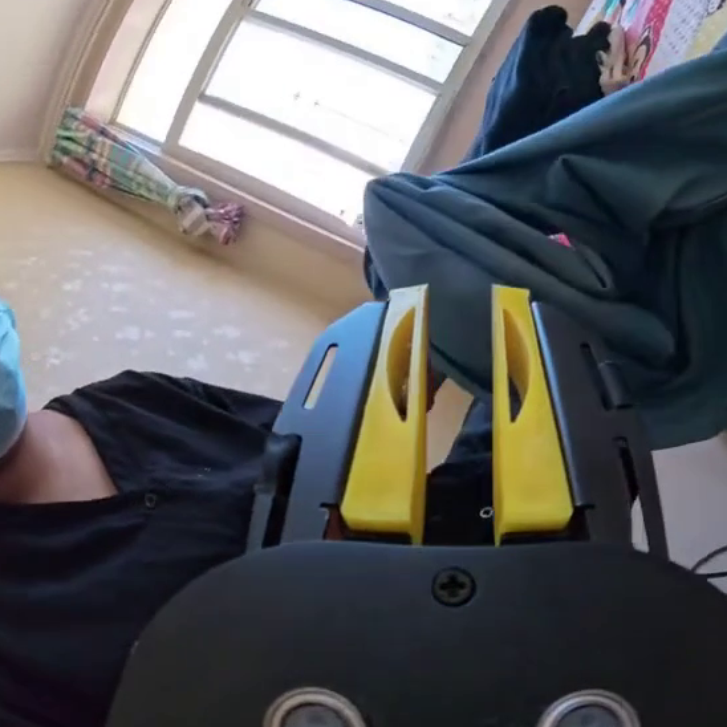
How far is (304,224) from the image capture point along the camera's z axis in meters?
1.59

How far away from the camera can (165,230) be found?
1636mm

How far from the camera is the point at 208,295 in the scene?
1358mm

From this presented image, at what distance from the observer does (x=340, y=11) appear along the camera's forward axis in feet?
4.31

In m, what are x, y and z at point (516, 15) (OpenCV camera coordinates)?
(0.574, -1.454, 1.022)

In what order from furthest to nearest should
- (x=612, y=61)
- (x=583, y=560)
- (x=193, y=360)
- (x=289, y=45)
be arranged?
(x=289, y=45) > (x=193, y=360) > (x=612, y=61) > (x=583, y=560)

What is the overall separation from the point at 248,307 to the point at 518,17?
1656 millimetres

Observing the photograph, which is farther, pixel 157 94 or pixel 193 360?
pixel 157 94

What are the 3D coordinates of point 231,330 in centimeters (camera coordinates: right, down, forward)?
(-44.5, -9.7, 123.3)

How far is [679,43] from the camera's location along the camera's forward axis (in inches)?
9.54

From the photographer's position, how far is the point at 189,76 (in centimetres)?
156.7

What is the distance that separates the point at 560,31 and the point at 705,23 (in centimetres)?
36.6

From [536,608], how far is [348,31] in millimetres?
2078

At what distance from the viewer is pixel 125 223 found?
1.52 metres

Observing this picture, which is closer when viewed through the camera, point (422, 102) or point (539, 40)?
point (539, 40)

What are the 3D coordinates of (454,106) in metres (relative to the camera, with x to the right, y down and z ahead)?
(0.339, -1.057, 1.271)

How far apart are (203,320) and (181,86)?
4.830 feet

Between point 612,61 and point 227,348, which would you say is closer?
point 612,61

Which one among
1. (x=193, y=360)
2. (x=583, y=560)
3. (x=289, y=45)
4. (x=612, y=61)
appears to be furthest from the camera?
(x=289, y=45)

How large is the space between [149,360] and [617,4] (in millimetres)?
1491

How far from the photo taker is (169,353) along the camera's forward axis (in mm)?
1007

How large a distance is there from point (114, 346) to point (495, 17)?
186.5cm

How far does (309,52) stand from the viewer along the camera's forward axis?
1422 millimetres
